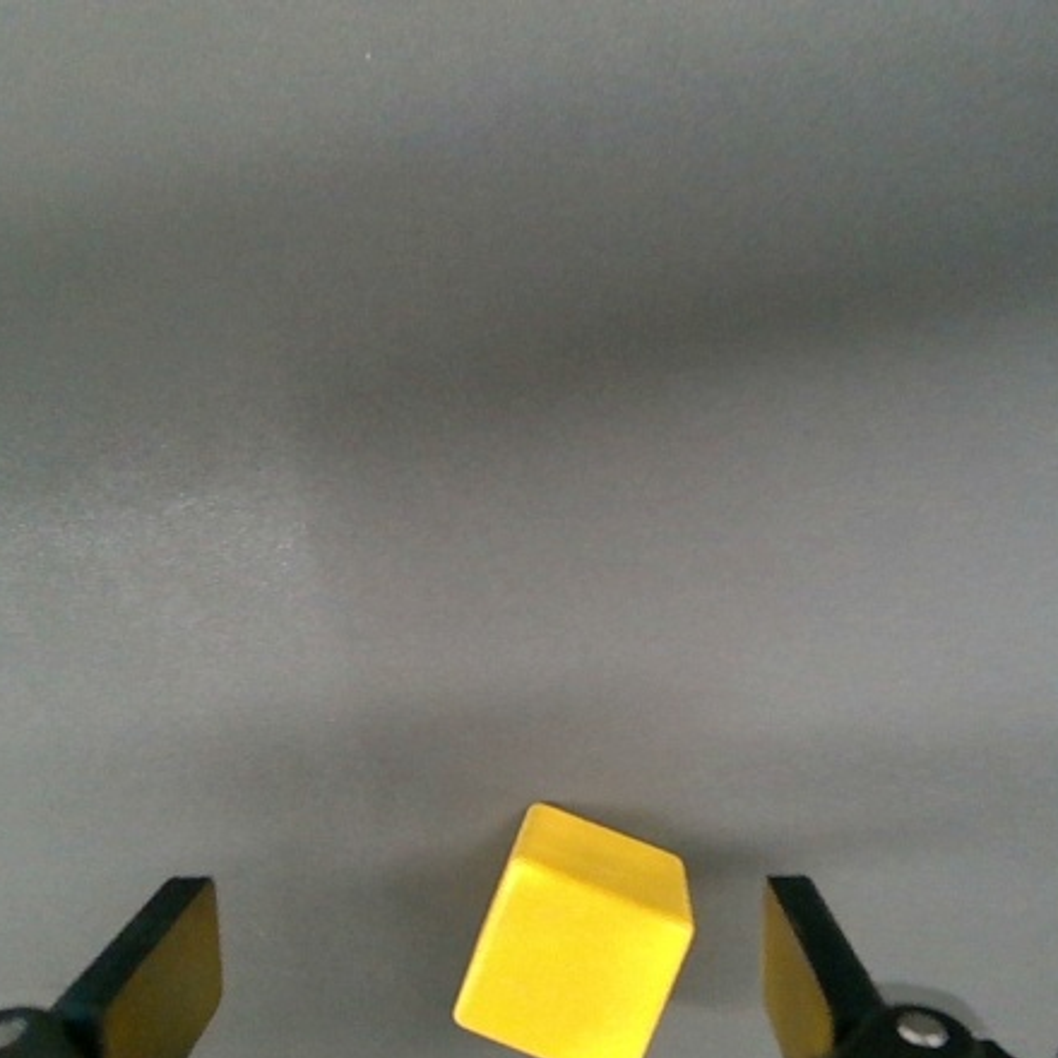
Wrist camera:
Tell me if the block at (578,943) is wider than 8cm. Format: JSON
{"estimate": false}
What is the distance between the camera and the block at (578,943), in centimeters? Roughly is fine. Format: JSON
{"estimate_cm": 23}
